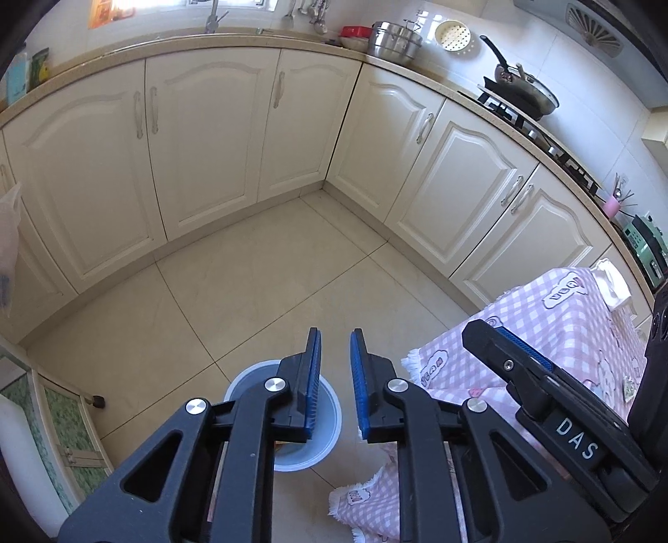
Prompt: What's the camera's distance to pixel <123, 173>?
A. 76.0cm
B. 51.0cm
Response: B

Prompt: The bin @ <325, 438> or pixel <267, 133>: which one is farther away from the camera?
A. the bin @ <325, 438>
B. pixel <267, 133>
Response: B

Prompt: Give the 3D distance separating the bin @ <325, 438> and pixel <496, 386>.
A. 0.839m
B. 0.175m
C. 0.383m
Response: C

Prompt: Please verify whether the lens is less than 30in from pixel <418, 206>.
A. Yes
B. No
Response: B

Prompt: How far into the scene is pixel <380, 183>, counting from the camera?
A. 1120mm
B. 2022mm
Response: A

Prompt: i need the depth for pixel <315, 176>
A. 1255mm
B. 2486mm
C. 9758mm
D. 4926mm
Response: A

